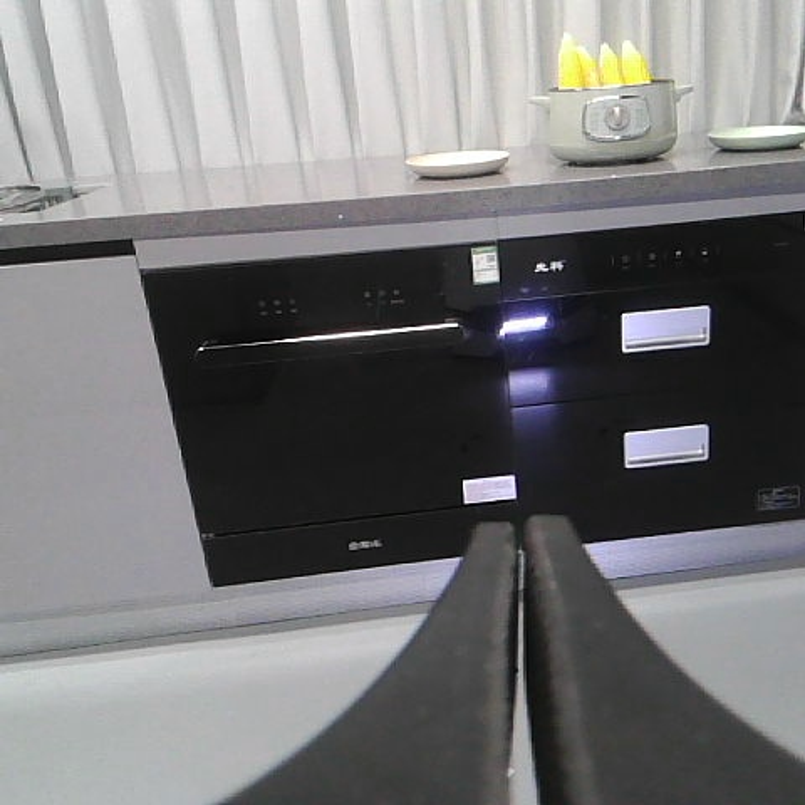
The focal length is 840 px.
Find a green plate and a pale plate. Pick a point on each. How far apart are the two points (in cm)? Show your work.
Green plate: pixel (758, 136), depth ≈ 164.6 cm
Pale plate: pixel (457, 163), depth ≈ 158.5 cm
Difference in the image plane ≈ 58.8 cm
Depth difference = 164.6 - 158.5 = 6.1 cm
Total distance = √(difference in the image plane² + depth difference²) = √(58.8² + 6.1²) = 59.1 cm
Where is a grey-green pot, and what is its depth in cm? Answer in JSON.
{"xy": [611, 123], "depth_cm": 145.5}
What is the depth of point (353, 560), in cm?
166.7
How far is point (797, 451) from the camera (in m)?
1.69
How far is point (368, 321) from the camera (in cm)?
148.6
